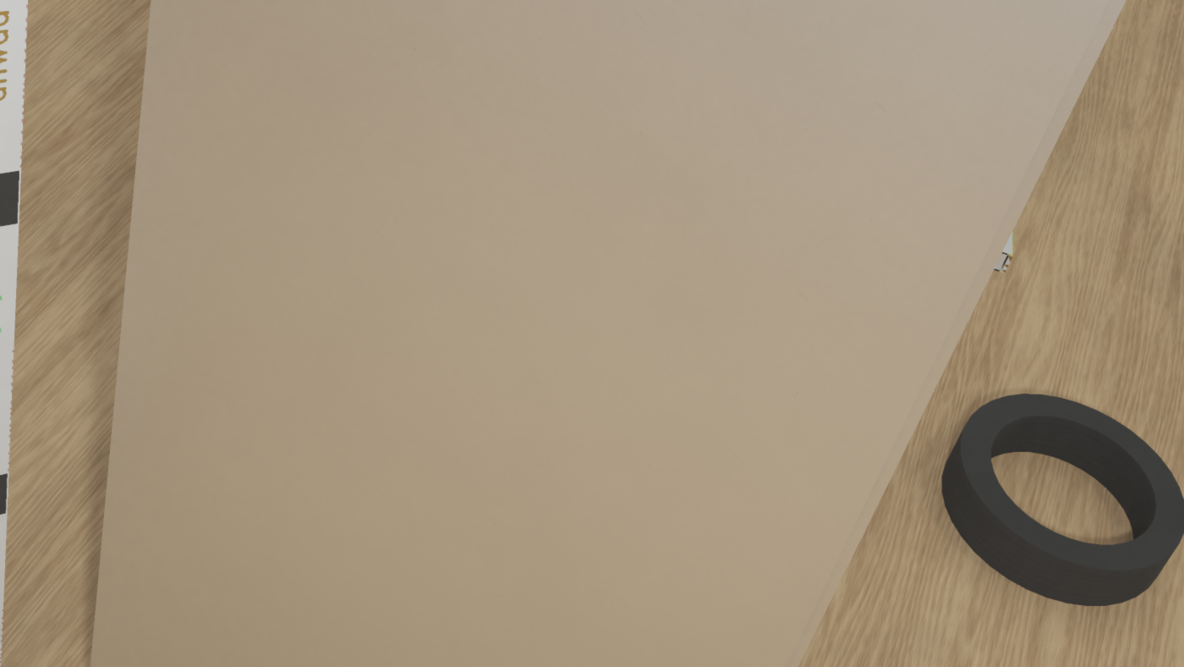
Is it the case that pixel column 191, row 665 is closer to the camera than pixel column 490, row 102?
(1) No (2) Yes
1
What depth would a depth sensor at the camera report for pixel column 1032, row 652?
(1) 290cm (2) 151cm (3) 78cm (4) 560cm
3
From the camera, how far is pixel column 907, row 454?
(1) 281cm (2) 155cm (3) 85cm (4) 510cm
3
